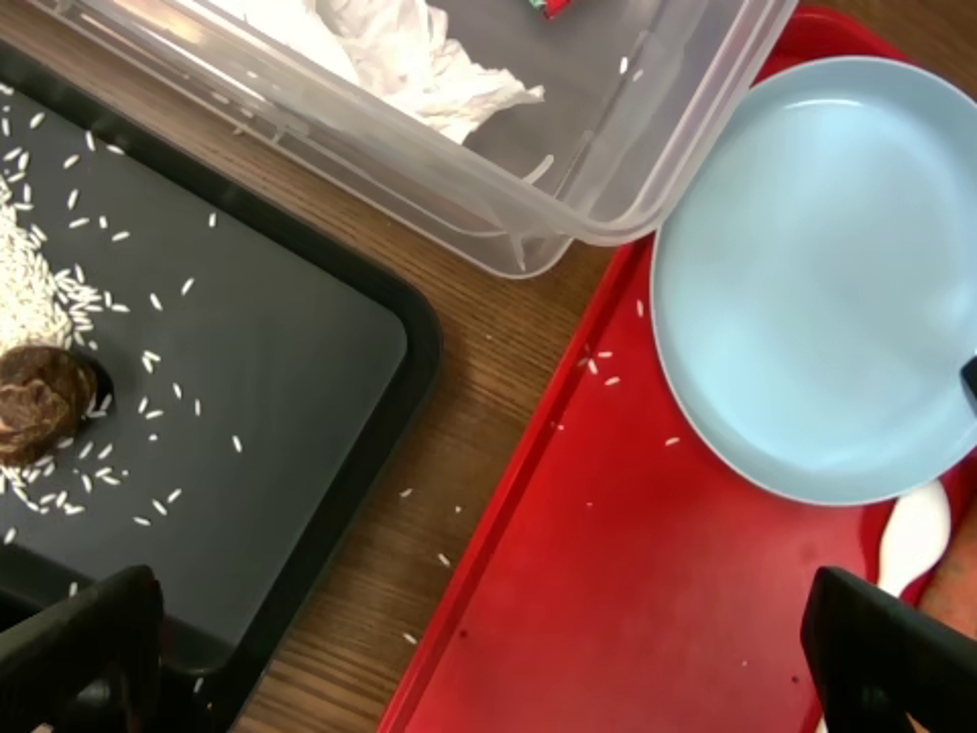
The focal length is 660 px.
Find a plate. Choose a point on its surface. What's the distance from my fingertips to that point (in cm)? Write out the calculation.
Where the fingertips would meet: pixel (482, 602), depth ≈ 9.5 cm
Plate: pixel (847, 275), depth ≈ 29.1 cm
Forward = object depth − fingertip depth = 29.1 − 9.5 = 19.6 cm
Right of the fingertips ≈ 16.0 cm
Down from the fingertips ≈ -7.5 cm
Straight-line distance = √(forward² + right² + down²) = √(19.6² + 16.0² + (-7.5)²) = 26.4 cm
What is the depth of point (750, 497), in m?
0.294
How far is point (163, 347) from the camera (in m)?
0.247
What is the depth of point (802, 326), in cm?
29.0
